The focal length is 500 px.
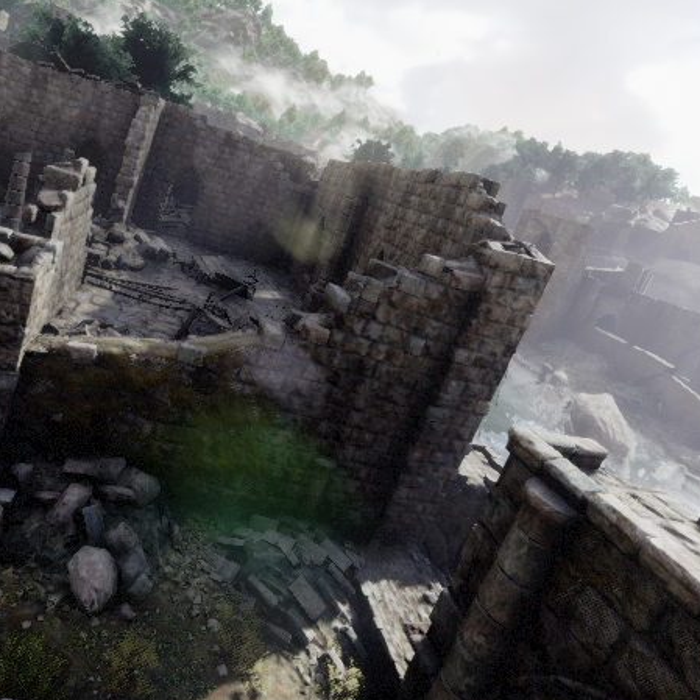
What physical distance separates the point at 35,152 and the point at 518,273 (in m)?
25.2

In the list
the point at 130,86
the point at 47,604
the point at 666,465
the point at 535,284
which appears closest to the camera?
the point at 47,604

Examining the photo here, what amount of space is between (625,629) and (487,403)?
602 cm

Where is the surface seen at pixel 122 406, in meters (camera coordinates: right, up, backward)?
(-4.57, -1.09, -9.73)

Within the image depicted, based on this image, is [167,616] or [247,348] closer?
[167,616]

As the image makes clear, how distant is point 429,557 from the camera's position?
1356cm

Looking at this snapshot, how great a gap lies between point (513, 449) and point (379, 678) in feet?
17.4

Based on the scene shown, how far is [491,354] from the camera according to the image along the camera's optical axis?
1131 centimetres

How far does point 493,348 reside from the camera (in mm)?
11260

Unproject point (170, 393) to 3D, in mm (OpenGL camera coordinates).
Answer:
(-3672, -854, -9984)

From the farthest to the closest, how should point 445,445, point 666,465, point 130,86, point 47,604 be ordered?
point 666,465 > point 130,86 > point 445,445 > point 47,604

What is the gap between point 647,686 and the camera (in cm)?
580

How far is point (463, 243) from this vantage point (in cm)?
1224

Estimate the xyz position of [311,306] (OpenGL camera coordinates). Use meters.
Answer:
(-1.64, 1.87, -20.27)

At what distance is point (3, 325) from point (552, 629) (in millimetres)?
9398

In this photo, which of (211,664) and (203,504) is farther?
(203,504)

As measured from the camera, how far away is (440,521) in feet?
43.6

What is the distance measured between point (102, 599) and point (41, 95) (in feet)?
82.6

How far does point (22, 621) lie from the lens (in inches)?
287

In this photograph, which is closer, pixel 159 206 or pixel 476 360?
pixel 476 360

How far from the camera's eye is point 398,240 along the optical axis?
50.8ft

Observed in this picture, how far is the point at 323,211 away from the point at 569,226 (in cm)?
2926

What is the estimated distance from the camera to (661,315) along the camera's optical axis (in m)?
50.6
